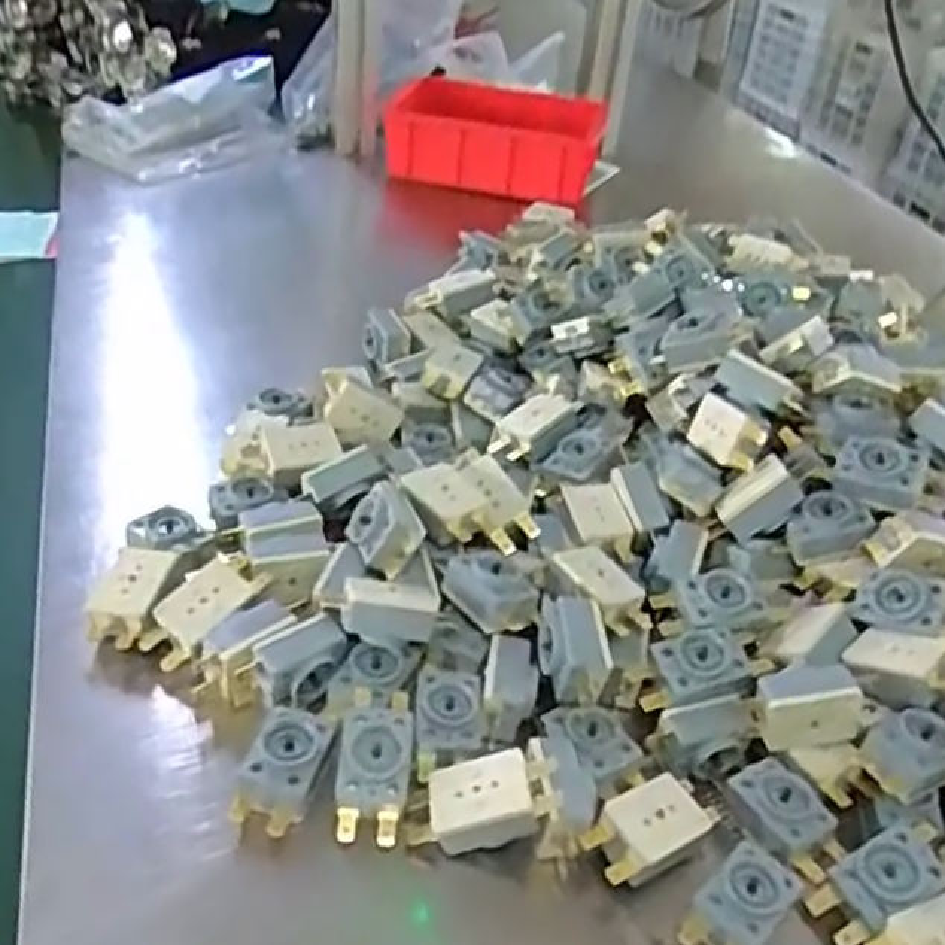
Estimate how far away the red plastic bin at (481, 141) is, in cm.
95.3
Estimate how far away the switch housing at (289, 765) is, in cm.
37.8
